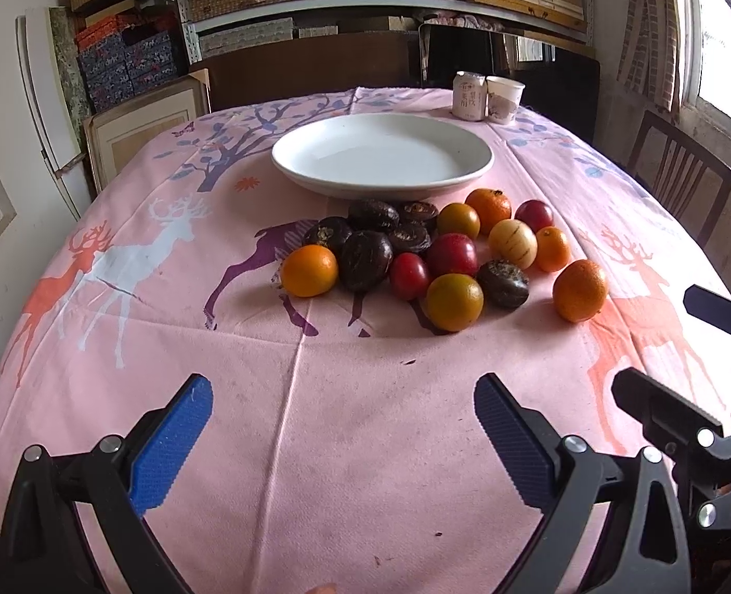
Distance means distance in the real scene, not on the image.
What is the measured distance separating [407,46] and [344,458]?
1.375 m

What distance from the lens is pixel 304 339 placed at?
0.204m

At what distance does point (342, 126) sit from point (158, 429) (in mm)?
455

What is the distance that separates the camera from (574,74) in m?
0.966

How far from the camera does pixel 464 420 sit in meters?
0.159

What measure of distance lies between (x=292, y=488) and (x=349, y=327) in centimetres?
10.9

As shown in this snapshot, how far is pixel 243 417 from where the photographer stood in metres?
0.163

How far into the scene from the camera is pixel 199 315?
21.7 centimetres

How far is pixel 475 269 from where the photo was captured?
21.5cm

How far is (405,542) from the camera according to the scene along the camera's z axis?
0.114 metres

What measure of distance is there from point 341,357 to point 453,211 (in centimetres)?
14.6

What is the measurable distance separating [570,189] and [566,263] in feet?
0.592

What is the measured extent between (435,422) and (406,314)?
8.0cm

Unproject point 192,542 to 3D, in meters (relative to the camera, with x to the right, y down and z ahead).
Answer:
(-0.084, 0.126, 0.108)

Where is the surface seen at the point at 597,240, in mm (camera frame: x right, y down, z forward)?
(244, -56, 268)

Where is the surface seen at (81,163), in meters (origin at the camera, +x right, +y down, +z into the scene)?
(-1.306, -0.618, 0.941)

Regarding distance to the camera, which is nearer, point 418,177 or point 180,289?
point 180,289

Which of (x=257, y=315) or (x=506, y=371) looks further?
(x=257, y=315)

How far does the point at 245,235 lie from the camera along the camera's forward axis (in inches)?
11.11

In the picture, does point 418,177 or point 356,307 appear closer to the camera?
point 356,307

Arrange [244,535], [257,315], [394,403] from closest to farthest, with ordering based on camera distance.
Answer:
[244,535] → [394,403] → [257,315]

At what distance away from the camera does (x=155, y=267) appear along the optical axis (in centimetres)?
25.3

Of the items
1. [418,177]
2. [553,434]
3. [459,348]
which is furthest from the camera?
[418,177]
